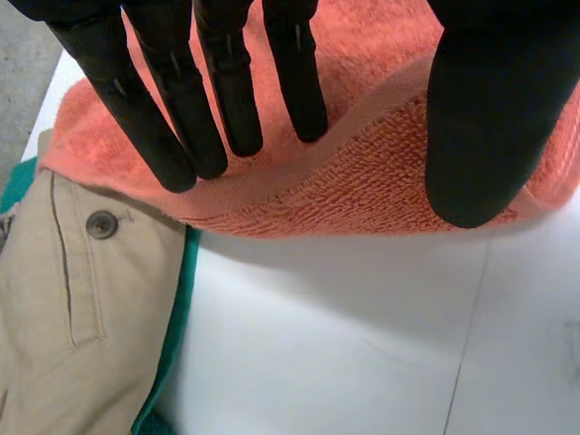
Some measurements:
Q: Give me the range from the camera to the point at (260,256). Roughly is fine. Write numbers in words.
A: Nineteen centimetres
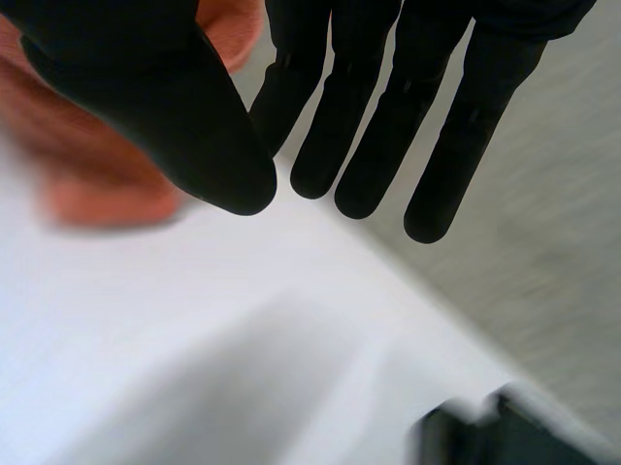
Q: Give me the range from the camera to the point at (147,305). Roughly is fine. Write numbers in words.
A: Twenty-eight centimetres
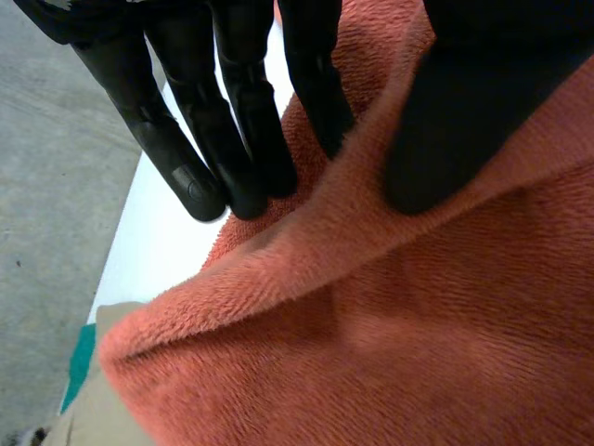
Q: Give me the range from the camera to the point at (39,402). Roughly is fine. Write numbers in words.
A: Forty-eight centimetres
